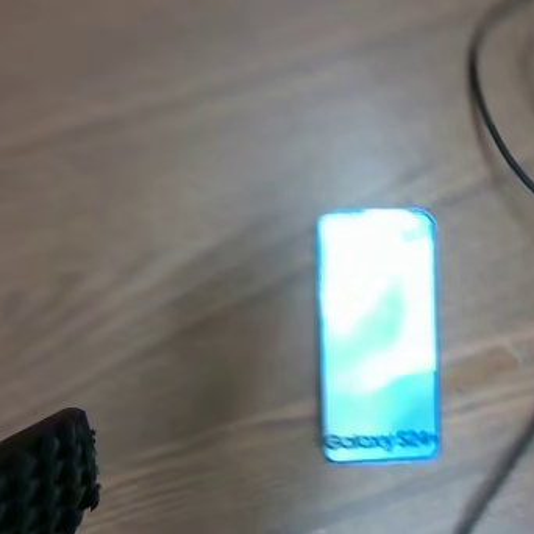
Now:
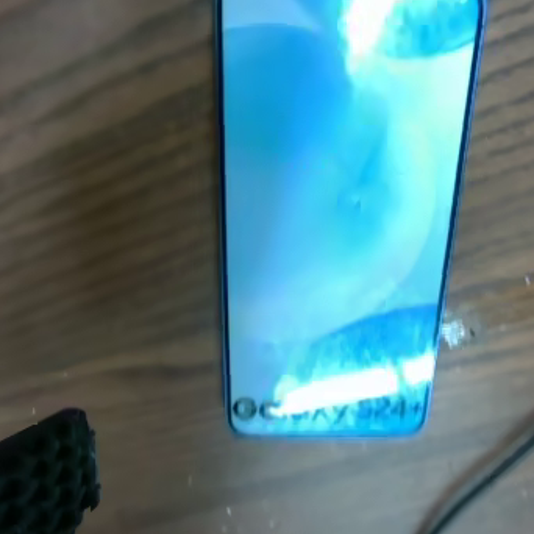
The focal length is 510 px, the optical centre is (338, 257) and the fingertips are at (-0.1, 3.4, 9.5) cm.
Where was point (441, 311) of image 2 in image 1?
[438, 377]
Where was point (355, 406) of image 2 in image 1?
[397, 438]
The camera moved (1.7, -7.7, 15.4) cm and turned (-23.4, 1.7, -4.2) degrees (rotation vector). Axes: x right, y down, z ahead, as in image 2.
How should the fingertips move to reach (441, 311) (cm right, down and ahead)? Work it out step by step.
In image 1: (438, 377)
Lens distortion: small
With the camera's turn undone = (438, 377) rotated by (23.4, -1.7, 4.2) degrees = (420, 172)
Shift in y = 172 − 311 = -139 px
Pixels from centre = 172 − 257 = -85 px
Depth = (focal length × move down − pixels from centre × move ahead) ÷ shift = (510 × (-7.7) − (-85) × 15.4) ÷ (-139) = (-3927 − (-1309)) ÷ (-139) = -2618 ÷ (-139) = 18.8 cm
Right of the camera = (x − centre x) × depth ÷ focal length = (441 − 338) × 18.8 ÷ 510 = 3.8 cm
Down from the camera = (y − centre y) × depth ÷ focal length = (311 − 257) × 18.8 ÷ 510 = 2.0 cm
From the fingertips = (right, down, depth) − fingertips = (3.8, 2.0, 18.8) − (-0.1, 3.4, 9.5) = (3.9, -1.4, 9.3) cm
Would closing now pinch that exact spot? no
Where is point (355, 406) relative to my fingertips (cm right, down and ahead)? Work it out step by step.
In image 1: (397, 438)
Lens distortion: small
With the camera's turn undone = (397, 438) rotated by (23.4, -1.7, 4.2) degrees = (373, 226)
Shift in y = 226 − 406 = -180 px
Pixels from centre = 226 − 257 = -31 px
Depth = (focal length × move down − pixels from centre × move ahead) ÷ shift = (510 × (-7.7) − (-31) × 15.4) ÷ (-180) = (-3927 − (-477.4)) ÷ (-180) = -3449.6 ÷ (-180) = 19.2 cm
Right of the camera = (x − centre x) × depth ÷ focal length = (355 − 338) × 19.2 ÷ 510 = 0.6 cm
Down from the camera = (y − centre y) × depth ÷ focal length = (406 − 257) × 19.2 ÷ 510 = 5.6 cm
From the fingertips = (right, down, depth) − fingertips = (0.6, 5.6, 19.2) − (-0.1, 3.4, 9.5) = (0.7, 2.2, 9.7) cm
Would closing now pinch that exact spot? no
